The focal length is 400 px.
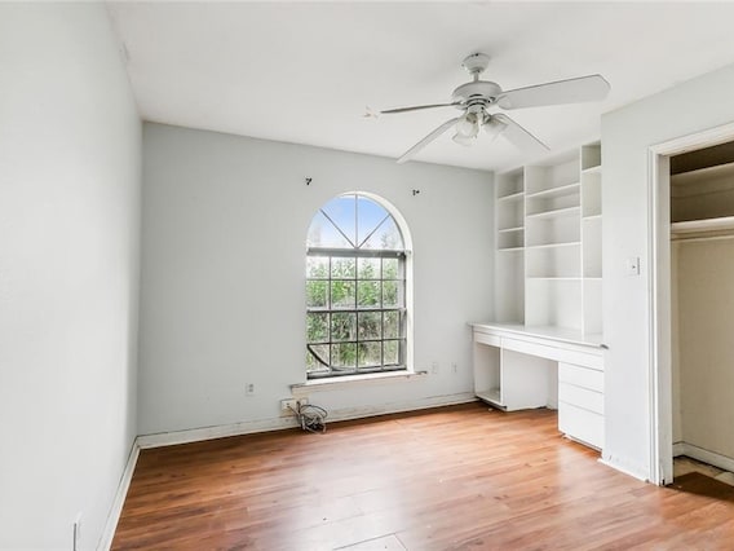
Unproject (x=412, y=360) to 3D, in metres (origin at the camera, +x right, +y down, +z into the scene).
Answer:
(0.46, 0.86, 4.12)

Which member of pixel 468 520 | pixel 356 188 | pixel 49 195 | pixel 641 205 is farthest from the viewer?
pixel 356 188

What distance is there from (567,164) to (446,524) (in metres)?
3.50

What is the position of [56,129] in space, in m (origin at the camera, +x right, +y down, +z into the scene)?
(-0.93, -0.43, 1.17)

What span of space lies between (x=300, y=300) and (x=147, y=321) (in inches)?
48.5

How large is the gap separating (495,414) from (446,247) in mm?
1740

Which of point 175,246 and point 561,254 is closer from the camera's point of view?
point 175,246

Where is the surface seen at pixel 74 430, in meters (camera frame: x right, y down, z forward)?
(-1.03, 0.54, 1.39)

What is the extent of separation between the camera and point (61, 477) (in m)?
1.25

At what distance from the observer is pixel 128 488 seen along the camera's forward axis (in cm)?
245

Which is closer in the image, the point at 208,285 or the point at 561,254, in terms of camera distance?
the point at 208,285

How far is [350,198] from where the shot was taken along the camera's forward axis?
3.98m

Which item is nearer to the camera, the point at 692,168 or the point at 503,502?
the point at 503,502

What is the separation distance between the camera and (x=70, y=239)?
1314mm

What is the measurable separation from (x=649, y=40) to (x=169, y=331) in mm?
3575

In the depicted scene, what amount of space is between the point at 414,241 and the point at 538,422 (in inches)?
81.7

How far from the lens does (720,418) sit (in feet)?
9.55

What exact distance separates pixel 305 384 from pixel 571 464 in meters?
2.14

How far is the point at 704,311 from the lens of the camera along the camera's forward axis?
300 cm

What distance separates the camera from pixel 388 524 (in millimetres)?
2154

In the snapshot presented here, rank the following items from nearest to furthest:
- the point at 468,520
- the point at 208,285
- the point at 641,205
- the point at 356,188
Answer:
the point at 468,520 < the point at 641,205 < the point at 208,285 < the point at 356,188

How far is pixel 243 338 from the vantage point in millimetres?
3385

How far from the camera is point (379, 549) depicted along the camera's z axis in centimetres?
195
